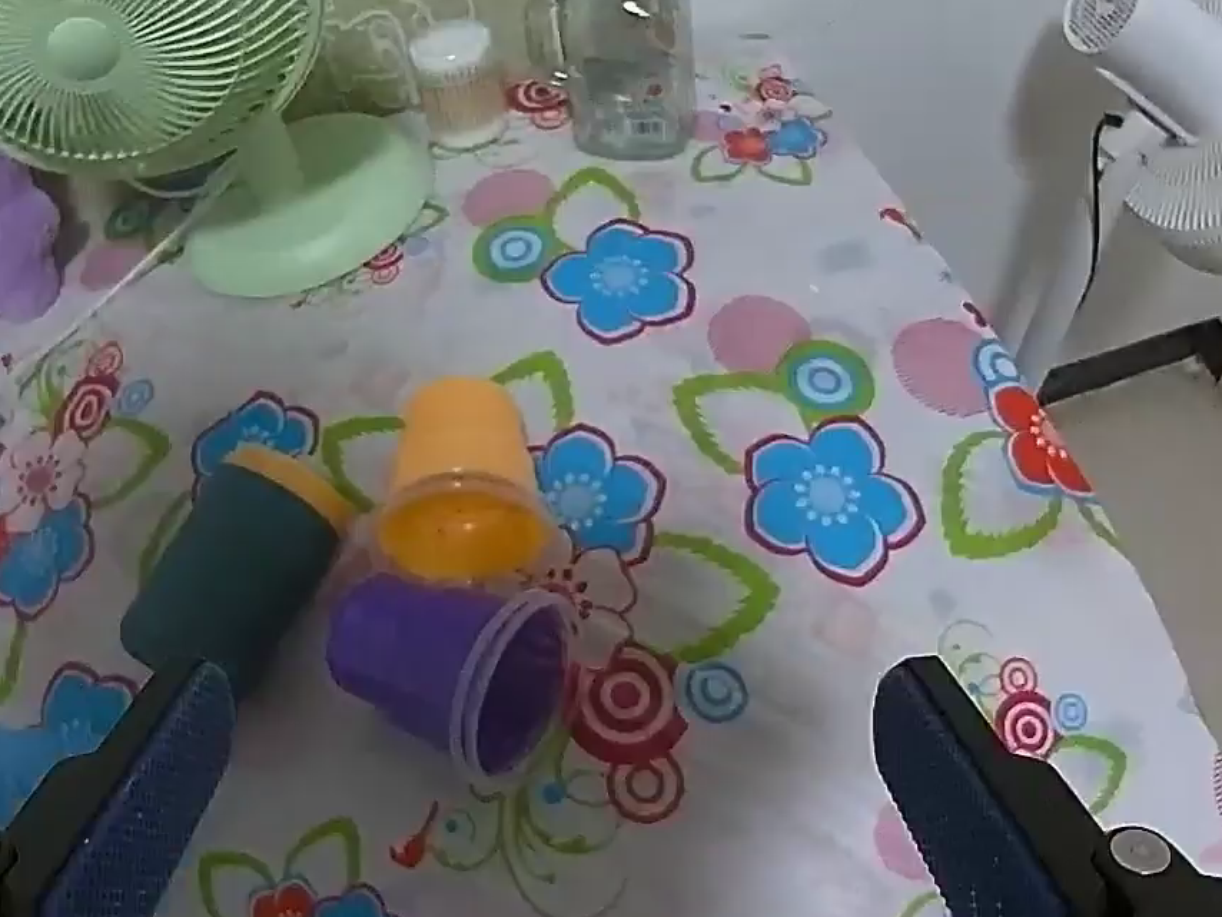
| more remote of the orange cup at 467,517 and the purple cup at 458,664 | The orange cup. |
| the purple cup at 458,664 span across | 6.0 centimeters. |
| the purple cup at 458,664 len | 9.6 centimeters. |
